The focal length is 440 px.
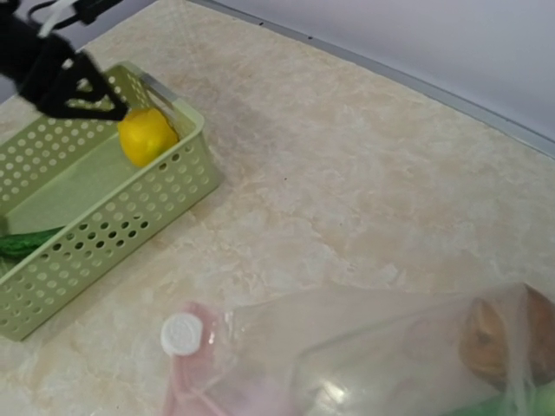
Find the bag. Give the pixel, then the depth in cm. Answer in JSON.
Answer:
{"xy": [390, 347], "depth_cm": 32.1}

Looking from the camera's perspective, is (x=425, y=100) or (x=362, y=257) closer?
(x=362, y=257)

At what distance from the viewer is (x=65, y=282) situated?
38.9 cm

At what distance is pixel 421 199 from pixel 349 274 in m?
0.100

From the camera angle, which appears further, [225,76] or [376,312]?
[225,76]

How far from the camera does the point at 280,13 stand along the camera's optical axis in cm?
65.8

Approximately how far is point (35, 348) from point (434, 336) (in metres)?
0.361

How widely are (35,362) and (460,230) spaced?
40.9 centimetres

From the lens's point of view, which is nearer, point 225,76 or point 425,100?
point 425,100

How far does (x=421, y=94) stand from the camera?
19.11 inches

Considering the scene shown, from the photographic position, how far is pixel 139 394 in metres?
0.340

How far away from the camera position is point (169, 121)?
0.473 metres

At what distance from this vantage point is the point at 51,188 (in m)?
0.521

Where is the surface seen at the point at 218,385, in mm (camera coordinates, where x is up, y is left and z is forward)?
(-139, 43, 332)

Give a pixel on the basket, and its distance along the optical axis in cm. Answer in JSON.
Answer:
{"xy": [87, 234], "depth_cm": 37.5}

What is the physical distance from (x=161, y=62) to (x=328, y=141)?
33.0 cm

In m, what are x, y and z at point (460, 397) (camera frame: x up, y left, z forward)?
(-0.134, -0.133, 0.285)

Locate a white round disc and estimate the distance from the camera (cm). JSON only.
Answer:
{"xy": [179, 334], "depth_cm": 36.6}

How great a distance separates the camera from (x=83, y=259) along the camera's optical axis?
0.388 metres

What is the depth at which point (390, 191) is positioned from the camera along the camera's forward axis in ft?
1.339
